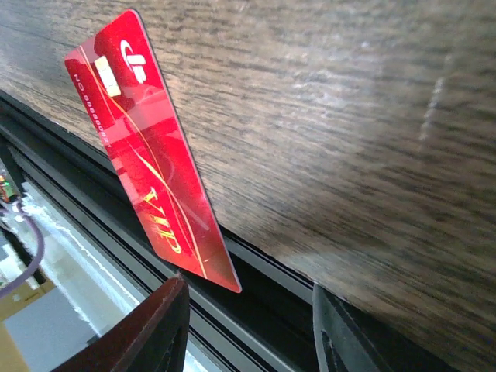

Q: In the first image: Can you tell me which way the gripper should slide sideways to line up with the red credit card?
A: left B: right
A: A: left
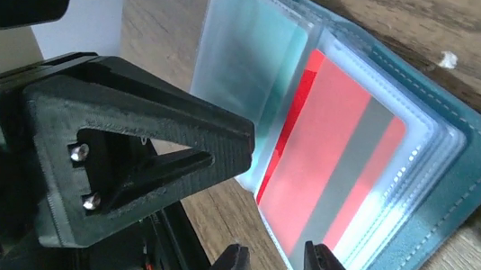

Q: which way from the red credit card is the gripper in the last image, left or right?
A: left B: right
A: A: left
